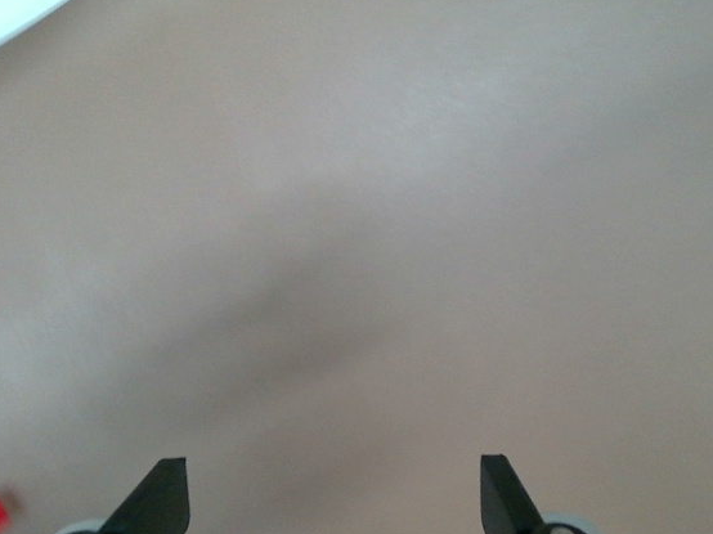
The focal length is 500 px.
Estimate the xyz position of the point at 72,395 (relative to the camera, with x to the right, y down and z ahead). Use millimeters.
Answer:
(-297, 135, 521)

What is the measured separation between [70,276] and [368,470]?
0.368 m

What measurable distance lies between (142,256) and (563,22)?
1.494 feet

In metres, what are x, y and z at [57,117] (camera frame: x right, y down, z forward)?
(-0.279, -0.139, 0.472)

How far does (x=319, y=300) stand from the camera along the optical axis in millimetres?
501

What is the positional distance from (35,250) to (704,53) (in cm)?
66.7

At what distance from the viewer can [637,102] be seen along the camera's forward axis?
0.467 m

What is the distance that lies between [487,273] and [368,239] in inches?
4.85

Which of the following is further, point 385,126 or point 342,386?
point 342,386

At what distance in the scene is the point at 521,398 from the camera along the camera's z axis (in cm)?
51.9

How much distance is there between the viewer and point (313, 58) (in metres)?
0.462

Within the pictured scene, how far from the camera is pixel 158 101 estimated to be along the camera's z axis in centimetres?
46.9

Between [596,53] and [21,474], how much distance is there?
727mm

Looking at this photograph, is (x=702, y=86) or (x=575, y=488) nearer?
(x=702, y=86)

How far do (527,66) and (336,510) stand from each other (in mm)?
498

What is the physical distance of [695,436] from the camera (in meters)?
0.526

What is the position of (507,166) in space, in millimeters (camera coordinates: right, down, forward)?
(145, -96, 478)

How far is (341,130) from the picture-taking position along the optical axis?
473 millimetres

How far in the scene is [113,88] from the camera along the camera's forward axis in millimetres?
467

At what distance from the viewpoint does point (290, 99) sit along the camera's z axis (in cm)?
46.8

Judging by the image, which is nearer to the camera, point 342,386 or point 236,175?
point 236,175
